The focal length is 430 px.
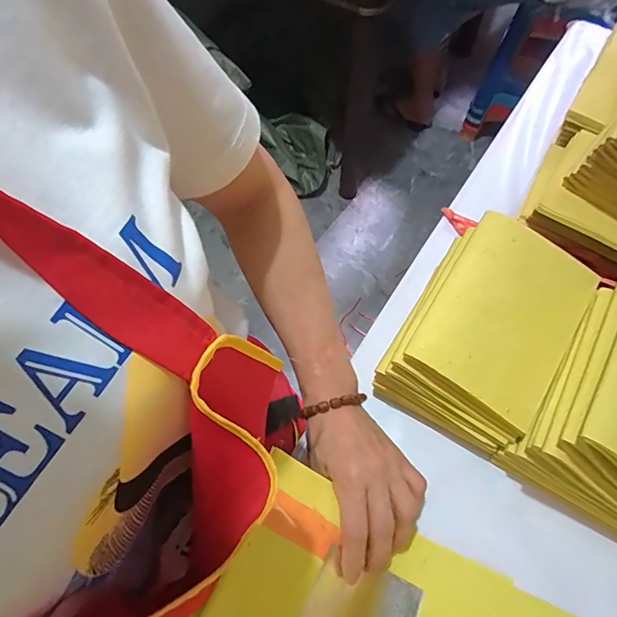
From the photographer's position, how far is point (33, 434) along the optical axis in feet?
0.461

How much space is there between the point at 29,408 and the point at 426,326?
29.3 cm

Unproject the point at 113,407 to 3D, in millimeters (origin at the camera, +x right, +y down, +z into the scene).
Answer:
(-72, 36, 156)

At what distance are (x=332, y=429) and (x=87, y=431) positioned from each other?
0.218 m

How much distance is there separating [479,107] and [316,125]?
638 millimetres

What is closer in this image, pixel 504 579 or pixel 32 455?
pixel 32 455

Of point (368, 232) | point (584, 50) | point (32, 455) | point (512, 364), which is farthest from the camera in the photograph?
point (368, 232)

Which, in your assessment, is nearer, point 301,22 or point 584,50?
point 584,50

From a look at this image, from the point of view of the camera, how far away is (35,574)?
14.2cm

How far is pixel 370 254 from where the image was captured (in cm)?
158.4

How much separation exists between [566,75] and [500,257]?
0.402m

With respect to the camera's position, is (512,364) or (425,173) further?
(425,173)

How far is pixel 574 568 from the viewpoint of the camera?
1.183 ft

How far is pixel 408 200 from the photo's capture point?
5.373 feet

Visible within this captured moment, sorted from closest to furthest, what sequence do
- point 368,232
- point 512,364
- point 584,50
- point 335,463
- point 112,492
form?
point 112,492
point 335,463
point 512,364
point 584,50
point 368,232

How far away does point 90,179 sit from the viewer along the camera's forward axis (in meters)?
0.168

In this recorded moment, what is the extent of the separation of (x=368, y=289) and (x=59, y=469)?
1.476m

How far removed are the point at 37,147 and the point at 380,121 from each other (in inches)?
66.68

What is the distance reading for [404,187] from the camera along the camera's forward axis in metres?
1.672

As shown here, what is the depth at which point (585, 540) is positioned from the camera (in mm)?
361

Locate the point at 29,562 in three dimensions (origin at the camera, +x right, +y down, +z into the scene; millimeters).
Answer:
(-94, 86, 140)

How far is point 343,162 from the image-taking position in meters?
1.679

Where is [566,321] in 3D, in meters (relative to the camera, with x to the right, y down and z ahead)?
(0.216, 0.011, 0.365)
